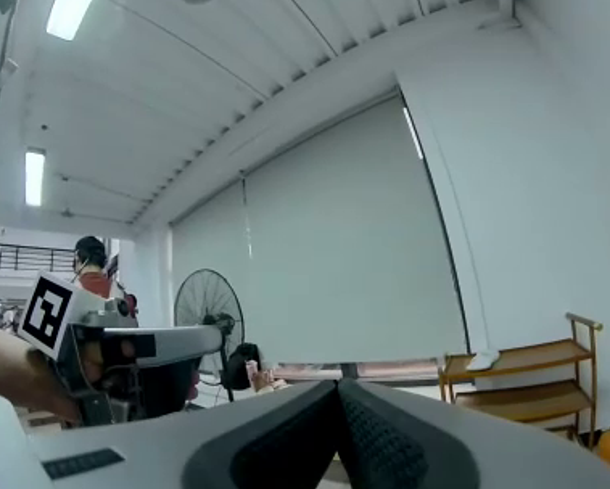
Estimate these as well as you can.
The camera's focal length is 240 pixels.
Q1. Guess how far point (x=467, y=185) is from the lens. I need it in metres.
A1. about 1.13 meters

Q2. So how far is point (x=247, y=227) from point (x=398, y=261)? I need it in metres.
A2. about 1.46 meters

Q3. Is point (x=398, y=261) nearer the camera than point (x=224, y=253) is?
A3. yes

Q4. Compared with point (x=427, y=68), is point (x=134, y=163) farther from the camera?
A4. yes

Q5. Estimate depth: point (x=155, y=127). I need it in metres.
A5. about 2.00 meters

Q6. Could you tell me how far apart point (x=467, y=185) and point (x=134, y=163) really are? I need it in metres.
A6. about 3.03 meters

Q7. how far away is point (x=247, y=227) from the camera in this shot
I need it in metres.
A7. about 2.31 meters

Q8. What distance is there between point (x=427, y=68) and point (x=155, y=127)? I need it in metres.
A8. about 2.26 meters

